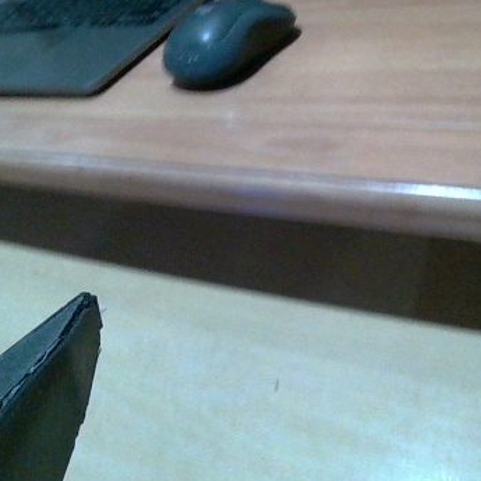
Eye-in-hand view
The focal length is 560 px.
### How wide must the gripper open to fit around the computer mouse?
0.049 m

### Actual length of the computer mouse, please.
0.077 m

